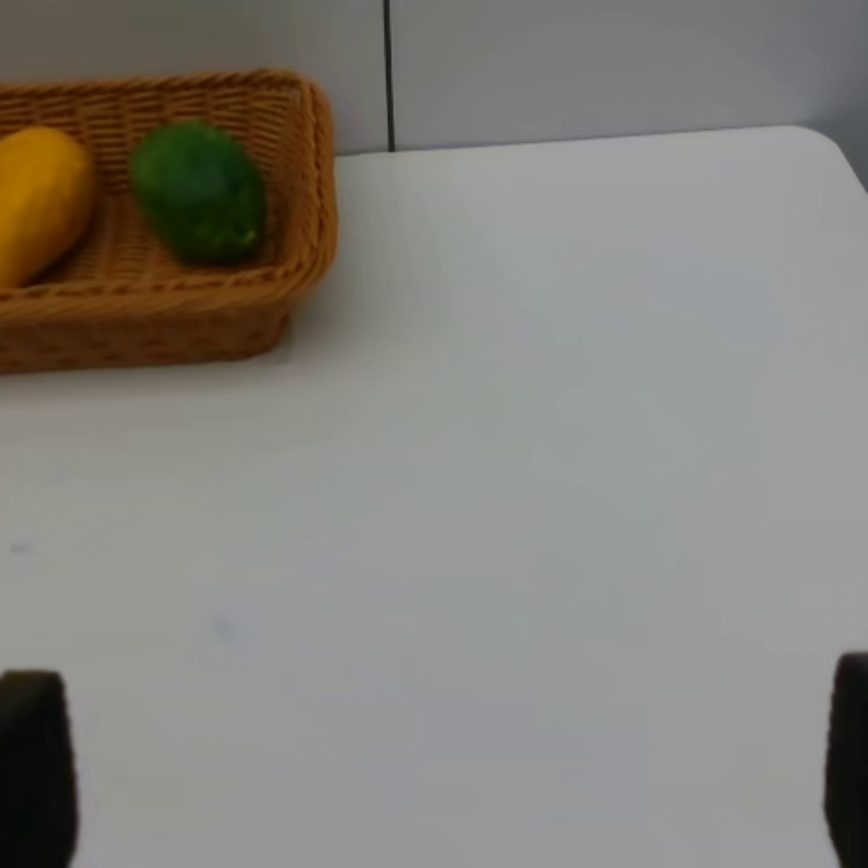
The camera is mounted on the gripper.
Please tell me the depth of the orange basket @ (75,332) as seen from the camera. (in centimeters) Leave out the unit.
51
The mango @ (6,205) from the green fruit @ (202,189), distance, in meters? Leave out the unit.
0.10
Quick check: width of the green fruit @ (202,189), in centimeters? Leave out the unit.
7
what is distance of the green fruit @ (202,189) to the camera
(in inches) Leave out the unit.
22
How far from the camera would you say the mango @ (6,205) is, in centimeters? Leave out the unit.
55
